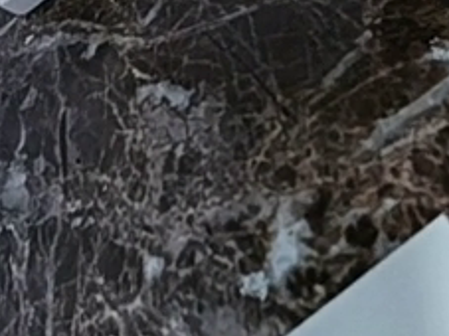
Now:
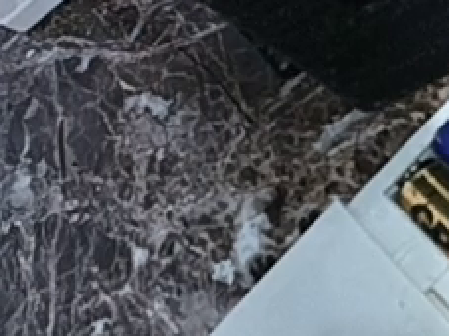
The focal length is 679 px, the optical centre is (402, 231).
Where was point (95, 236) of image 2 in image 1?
[101, 242]
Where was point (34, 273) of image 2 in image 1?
[28, 283]
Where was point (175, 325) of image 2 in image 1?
out of view
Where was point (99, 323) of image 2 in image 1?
out of view
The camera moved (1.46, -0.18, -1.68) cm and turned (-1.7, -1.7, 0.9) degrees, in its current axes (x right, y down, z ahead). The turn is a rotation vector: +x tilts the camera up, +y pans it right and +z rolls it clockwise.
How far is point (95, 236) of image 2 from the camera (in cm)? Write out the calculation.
Match in image 1: (101, 242)
Lens distortion: too large to triangulate
Depth ≈ 15.6 cm
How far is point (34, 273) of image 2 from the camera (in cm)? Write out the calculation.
Match in image 1: (28, 283)
Lens distortion: too large to triangulate
Depth ≈ 16.2 cm
